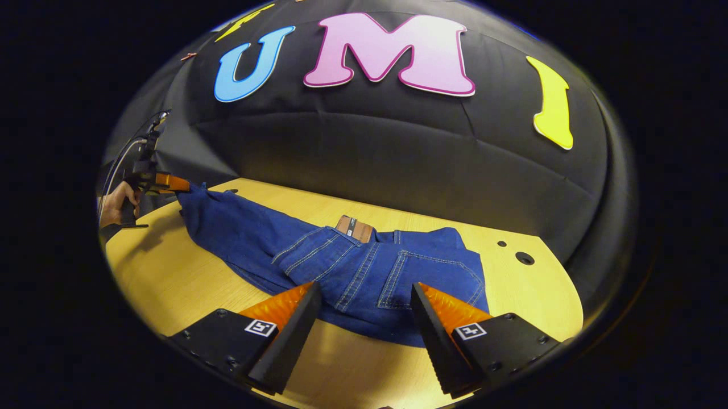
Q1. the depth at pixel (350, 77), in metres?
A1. 0.275 metres

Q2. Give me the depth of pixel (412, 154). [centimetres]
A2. 35.3 centimetres

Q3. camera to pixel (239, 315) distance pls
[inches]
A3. 2.6 inches

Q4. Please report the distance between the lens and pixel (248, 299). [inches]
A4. 7.0 inches

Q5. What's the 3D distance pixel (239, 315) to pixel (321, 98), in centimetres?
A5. 42.8 centimetres

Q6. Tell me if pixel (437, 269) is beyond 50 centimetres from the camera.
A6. no

